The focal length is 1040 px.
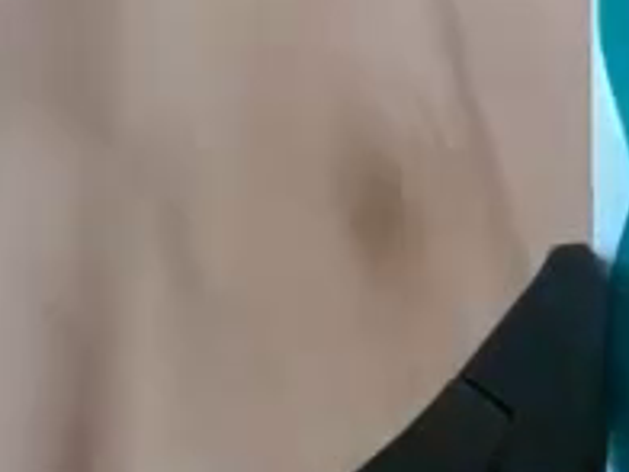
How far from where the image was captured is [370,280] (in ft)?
0.812

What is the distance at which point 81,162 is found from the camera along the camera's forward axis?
0.293 m

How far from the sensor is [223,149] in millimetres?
283

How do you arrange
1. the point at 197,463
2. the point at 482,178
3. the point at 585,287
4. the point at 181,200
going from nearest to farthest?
the point at 585,287 → the point at 197,463 → the point at 482,178 → the point at 181,200

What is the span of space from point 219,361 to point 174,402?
13 mm

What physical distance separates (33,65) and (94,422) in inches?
4.75

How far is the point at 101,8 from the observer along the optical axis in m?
0.329

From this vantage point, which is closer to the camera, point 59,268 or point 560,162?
point 560,162

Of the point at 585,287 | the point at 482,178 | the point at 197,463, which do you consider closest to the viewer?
the point at 585,287

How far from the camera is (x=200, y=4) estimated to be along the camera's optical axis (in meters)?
0.319

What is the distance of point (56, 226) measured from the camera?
11.10 inches

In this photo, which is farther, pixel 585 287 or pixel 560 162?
pixel 560 162

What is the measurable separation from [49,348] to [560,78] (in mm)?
139

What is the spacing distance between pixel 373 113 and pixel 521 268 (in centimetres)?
6.4

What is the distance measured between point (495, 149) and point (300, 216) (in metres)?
0.051

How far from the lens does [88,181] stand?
0.945 feet

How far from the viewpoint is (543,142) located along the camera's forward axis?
0.842 ft

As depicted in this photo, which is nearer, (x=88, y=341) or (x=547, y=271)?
(x=547, y=271)

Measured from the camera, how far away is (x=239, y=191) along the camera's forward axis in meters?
0.274

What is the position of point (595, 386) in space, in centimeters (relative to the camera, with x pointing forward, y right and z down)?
(7.4, 2.0, 1.1)

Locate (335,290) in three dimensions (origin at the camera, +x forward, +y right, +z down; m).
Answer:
(0.248, 0.006, 0.012)

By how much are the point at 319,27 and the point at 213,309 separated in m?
0.092

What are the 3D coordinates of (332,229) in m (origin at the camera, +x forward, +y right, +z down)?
(0.259, 0.005, -0.002)
